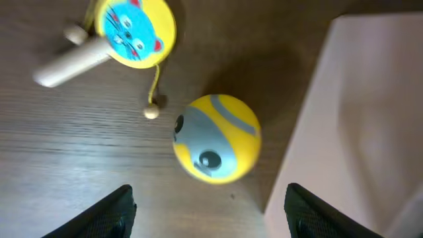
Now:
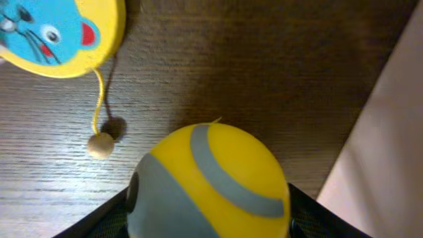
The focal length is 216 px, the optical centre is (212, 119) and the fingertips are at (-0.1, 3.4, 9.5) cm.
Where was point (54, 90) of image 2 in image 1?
[130, 78]
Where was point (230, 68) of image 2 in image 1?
[230, 70]
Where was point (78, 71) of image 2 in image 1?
[148, 65]
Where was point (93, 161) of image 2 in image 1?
[141, 124]
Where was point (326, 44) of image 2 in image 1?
[282, 59]
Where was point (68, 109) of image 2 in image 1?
[134, 89]
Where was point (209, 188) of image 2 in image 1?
[221, 117]
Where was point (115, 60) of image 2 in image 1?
[166, 62]
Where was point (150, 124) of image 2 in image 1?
[181, 100]
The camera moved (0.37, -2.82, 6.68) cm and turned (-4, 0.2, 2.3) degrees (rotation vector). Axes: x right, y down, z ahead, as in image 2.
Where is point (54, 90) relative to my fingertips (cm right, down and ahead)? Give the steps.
Same point in image 1: (130, 78)
Lens distortion: small
Without the rotation = (130, 78) rotated by (4, -0.2, -2.3) degrees = (126, 66)
Disparity in x = 126 − 54 = 72 px
Pixels from centre = 126 − 212 = -86 px
Depth = (focal length × move right − pixels from centre × move ahead) ÷ disparity = (216 × 0.37 − (-86) × 6.68) ÷ 72 = (79.92 − (-574.48)) ÷ 72 = 654.4 ÷ 72 = 9.1 cm
Right of the camera = (x − centre x) × depth ÷ focal length = (54 − 212) × 9.1 ÷ 216 = -6.7 cm
Down from the camera = (y − centre y) × depth ÷ focal length = (90 − 119) × 9.1 ÷ 216 = -1.2 cm
From the fingertips = (right, down, depth) − fingertips = (-6.7, -1.2, 9.1) − (-0.1, 3.4, 9.5) = (-6.6, -4.6, -0.4) cm
Would the fingertips close on that exact spot? no
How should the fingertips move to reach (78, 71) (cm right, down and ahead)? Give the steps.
Same point in image 1: (148, 65)
Lens distortion: small
Without the rotation = (148, 65) rotated by (4, -0.2, -2.3) degrees = (143, 51)
Disparity in x = 143 − 78 = 65 px
Pixels from centre = 143 − 212 = -69 px
Depth = (focal length × move right − pixels from centre × move ahead) ÷ disparity = (216 × 0.37 − (-69) × 6.68) ÷ 65 = (79.92 − (-460.92)) ÷ 65 = 540.84 ÷ 65 = 8.3 cm
Right of the camera = (x − centre x) × depth ÷ focal length = (78 − 212) × 8.3 ÷ 216 = -5.1 cm
Down from the camera = (y − centre y) × depth ÷ focal length = (71 − 119) × 8.3 ÷ 216 = -1.8 cm
From the fingertips = (right, down, depth) − fingertips = (-5.1, -1.8, 8.3) − (-0.1, 3.4, 9.5) = (-5.0, -5.2, -1.2) cm
Would the fingertips close on that exact spot? no
